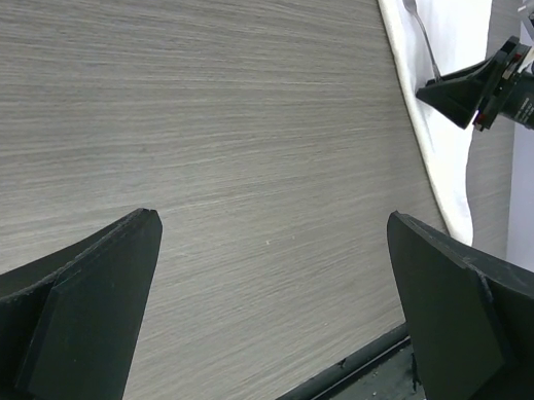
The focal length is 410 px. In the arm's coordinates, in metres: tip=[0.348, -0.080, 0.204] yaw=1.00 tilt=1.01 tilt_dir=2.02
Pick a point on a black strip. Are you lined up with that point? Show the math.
Black strip: at (314, 392)
Spot straight below the gripper: (107, 177)
Gap right in the image ≈ 0.226 m
Gap up in the image ≈ -0.267 m
Image right, in the arm's axes = (cos(yaw), sin(yaw)) = (cos(1.00), sin(1.00)) = (0.540, 0.841)
Image up, in the arm's axes = (-sin(yaw), cos(yaw)) = (-0.841, 0.540)
Move = gap right * image right + gap up * image up = 0.226 * (0.540, 0.841) + (-0.267) * (-0.841, 0.540) = (0.347, 0.046) m
Goal = tip + move = (0.348, -0.080) + (0.347, 0.046) = (0.695, -0.034) m
Length of the move = sqrt(0.347^2 + 0.046^2) = 0.350 m
Lined up (within 0.02 m)? 0.350 >= 0.02, so no
